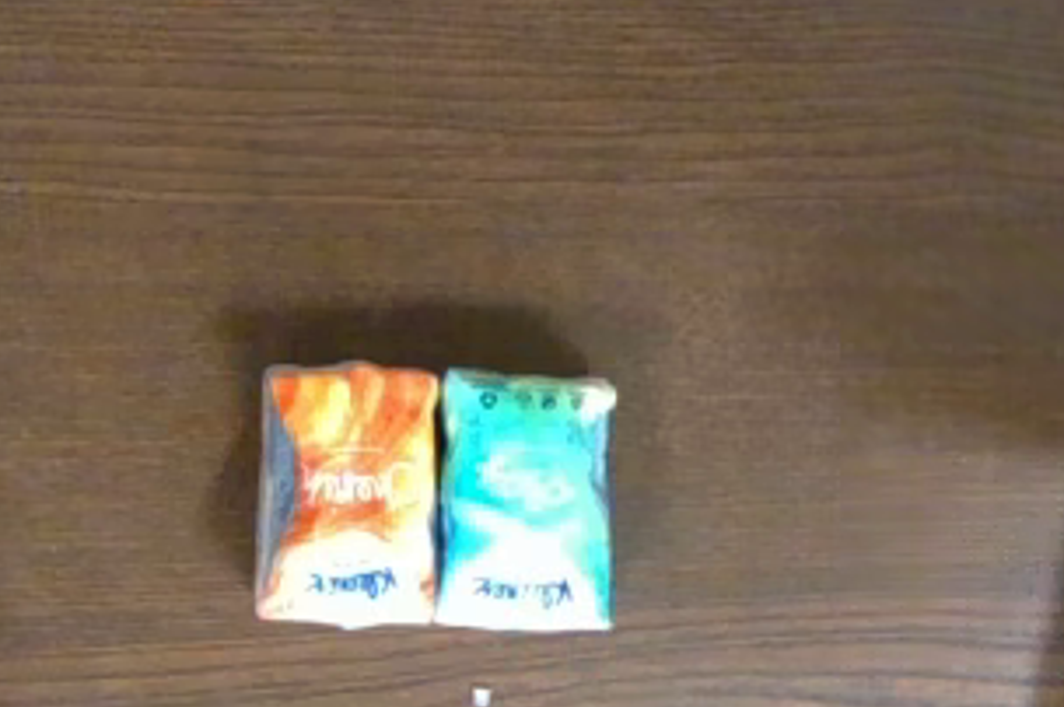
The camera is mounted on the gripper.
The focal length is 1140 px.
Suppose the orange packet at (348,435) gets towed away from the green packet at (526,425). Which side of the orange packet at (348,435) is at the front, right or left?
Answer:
Left.
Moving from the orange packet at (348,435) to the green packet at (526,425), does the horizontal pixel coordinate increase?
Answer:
Yes.
